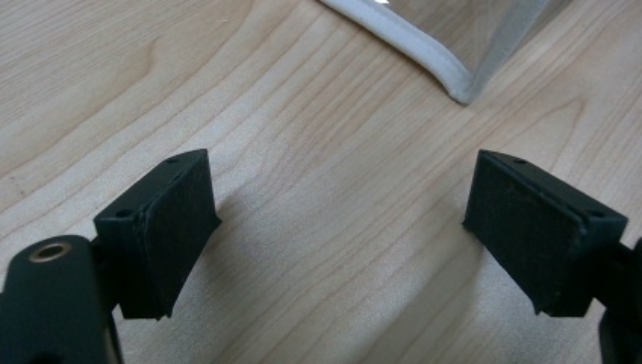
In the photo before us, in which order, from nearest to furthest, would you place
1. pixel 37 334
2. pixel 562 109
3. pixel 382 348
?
pixel 37 334, pixel 382 348, pixel 562 109

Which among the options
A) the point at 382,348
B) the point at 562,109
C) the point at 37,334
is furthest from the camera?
the point at 562,109

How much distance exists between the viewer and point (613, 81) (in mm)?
126

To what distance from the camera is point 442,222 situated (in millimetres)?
102

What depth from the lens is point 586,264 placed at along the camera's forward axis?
0.063 m

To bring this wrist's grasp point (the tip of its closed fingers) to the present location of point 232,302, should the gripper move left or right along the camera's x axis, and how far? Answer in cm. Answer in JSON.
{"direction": "left", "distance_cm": 3.5}

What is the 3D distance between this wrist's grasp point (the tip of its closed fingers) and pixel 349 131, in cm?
2.4

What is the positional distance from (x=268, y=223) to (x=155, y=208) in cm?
4.1

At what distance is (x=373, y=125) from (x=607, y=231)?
0.234ft

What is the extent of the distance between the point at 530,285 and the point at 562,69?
0.099 meters

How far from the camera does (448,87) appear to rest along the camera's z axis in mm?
119

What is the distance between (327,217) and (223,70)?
0.227 feet

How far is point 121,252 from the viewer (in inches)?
2.36

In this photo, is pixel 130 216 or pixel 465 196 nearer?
pixel 130 216

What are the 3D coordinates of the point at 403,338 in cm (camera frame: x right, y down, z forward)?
(2.3, 4.3, 8.9)

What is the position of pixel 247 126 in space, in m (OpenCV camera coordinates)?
(-0.025, -0.019, 0.114)

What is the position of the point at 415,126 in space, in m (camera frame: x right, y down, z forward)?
(0.034, -0.019, 0.116)

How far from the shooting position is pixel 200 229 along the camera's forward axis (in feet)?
0.274

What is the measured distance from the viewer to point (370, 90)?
121mm

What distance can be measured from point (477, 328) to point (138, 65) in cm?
14.5

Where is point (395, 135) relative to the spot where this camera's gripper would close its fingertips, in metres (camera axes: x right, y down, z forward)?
(0.016, -0.022, 0.002)

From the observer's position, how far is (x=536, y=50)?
131mm

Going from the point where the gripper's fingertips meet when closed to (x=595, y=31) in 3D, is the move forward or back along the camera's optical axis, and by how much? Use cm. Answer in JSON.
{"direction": "forward", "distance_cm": 2.3}

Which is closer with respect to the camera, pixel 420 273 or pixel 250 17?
pixel 420 273

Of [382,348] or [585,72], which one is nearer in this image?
[382,348]

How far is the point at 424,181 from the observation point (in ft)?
0.353

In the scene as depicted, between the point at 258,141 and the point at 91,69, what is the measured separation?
0.236ft
